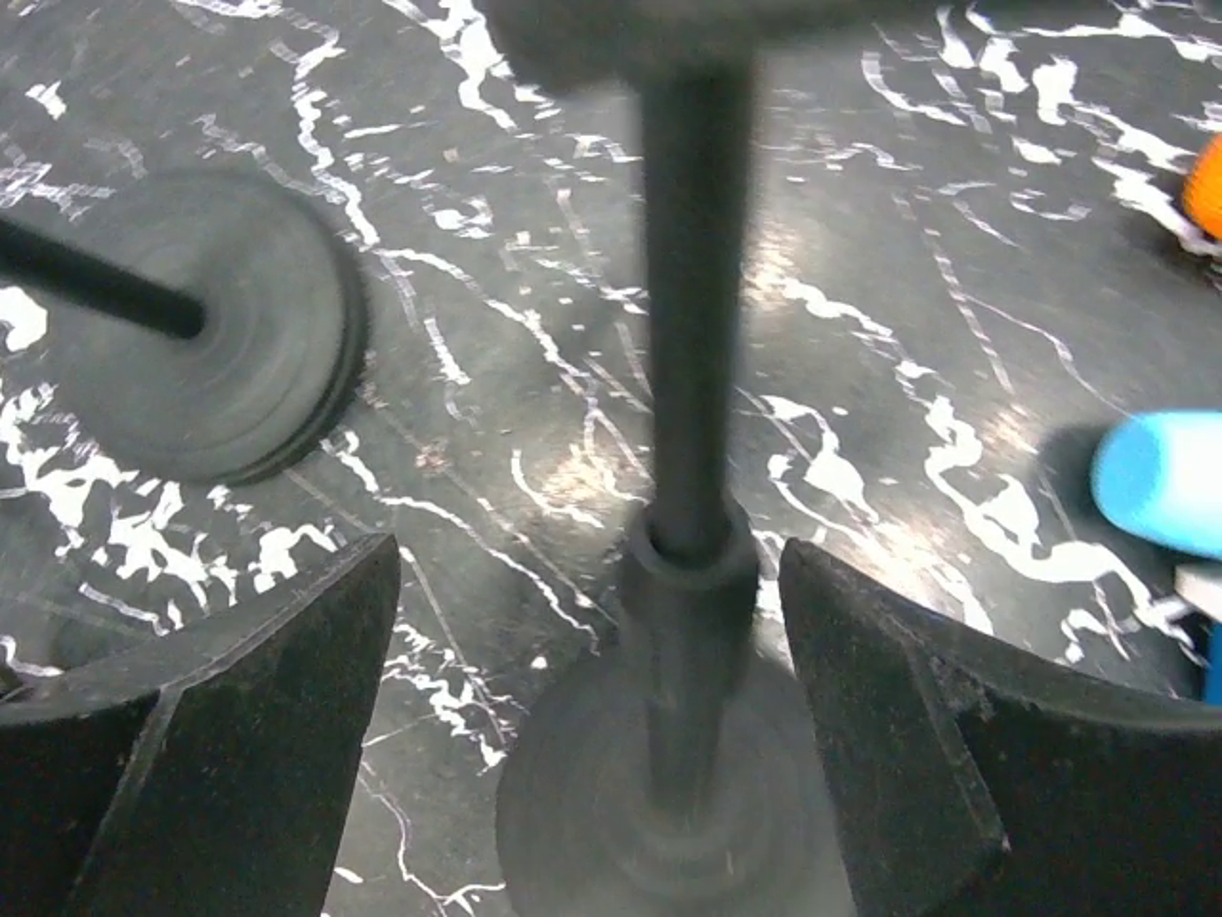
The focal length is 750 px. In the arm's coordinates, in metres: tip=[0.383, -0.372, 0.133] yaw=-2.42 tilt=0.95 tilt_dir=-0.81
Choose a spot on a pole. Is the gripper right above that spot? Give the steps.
Pole: pixel (692, 344)
Where the gripper would land: (608, 542)
Gap right in the image: about 0.015 m
Gap up in the image: about 0.025 m
Image right, in the arm's axes = (cos(yaw), sin(yaw)) = (cos(-2.42), sin(-2.42)) = (-0.751, -0.661)
Image up, in the arm's axes = (-sin(yaw), cos(yaw)) = (0.661, -0.751)
Move = gap right * image right + gap up * image up = 0.015 * (-0.751, -0.661) + 0.025 * (0.661, -0.751) = (0.005, -0.029) m
Target = tip + move = (0.383, -0.372) + (0.005, -0.029) = (0.388, -0.401) m
Distance to move = sqrt(0.005^2 + (-0.029)^2) = 0.029 m
Lined up (within 0.02 m)? 0.029 >= 0.02, so no
